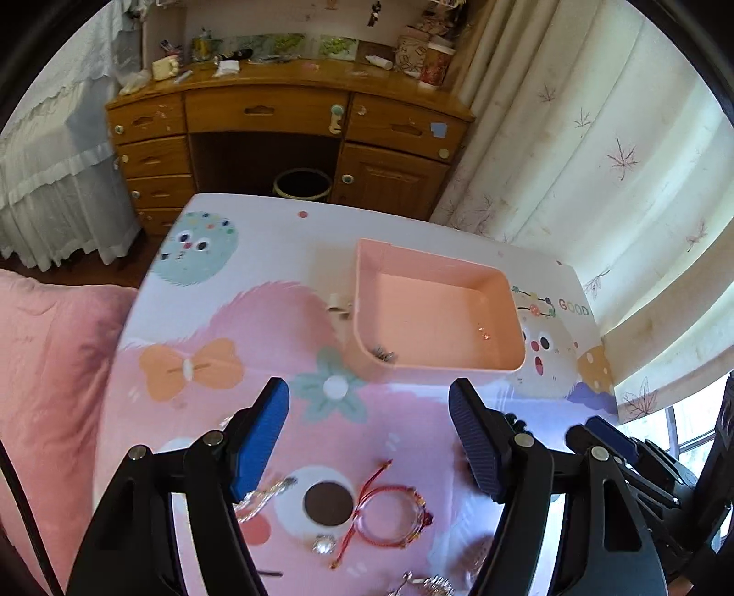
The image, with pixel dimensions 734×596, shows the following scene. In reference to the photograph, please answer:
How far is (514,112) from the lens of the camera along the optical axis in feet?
1.505

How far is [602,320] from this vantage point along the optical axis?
0.357 m

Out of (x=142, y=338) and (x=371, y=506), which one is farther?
(x=142, y=338)

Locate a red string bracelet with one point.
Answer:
(390, 516)

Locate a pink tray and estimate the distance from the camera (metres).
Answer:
(513,322), 0.274 metres

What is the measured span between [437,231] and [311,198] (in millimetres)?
751

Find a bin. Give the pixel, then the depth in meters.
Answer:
[303,184], 1.088 meters

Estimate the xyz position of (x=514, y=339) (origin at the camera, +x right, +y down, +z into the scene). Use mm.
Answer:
(156, 30, 266)

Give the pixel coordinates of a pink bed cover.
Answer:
(46, 367)

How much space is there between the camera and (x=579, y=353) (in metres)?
0.326

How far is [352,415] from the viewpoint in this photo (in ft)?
0.764

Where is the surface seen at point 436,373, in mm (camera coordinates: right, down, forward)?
(60, 53, 230)

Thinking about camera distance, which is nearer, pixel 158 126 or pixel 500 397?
pixel 500 397

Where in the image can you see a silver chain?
[264, 495]

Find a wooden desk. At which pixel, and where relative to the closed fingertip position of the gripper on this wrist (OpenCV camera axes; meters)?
(285, 115), offset (-0.220, -0.571, 0.484)

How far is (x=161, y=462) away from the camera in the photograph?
0.061 metres

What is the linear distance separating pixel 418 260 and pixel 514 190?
1.171ft

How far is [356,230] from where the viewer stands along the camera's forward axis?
1.144ft

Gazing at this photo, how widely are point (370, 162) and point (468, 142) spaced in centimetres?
29.6

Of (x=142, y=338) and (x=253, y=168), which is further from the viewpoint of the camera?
(x=253, y=168)

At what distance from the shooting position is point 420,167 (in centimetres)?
77.0

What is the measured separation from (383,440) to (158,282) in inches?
11.37

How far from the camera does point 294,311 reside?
0.273 metres
